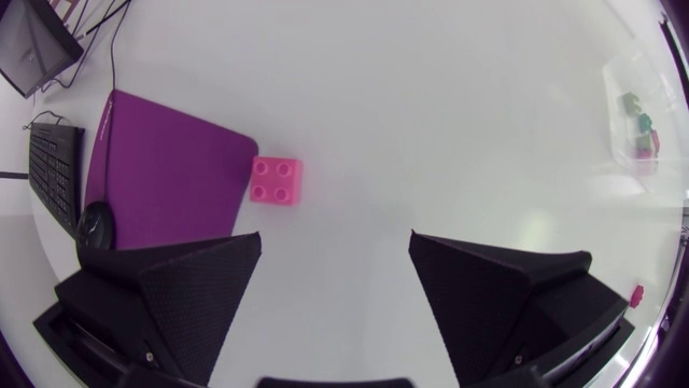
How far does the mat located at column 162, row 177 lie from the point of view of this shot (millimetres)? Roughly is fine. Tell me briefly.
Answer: The depth of the mat located at column 162, row 177 is 187 mm.
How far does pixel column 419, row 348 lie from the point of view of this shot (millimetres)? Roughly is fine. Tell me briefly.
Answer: The depth of pixel column 419, row 348 is 163 mm.
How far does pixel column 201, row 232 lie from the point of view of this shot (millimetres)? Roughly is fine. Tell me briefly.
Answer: The depth of pixel column 201, row 232 is 181 mm.
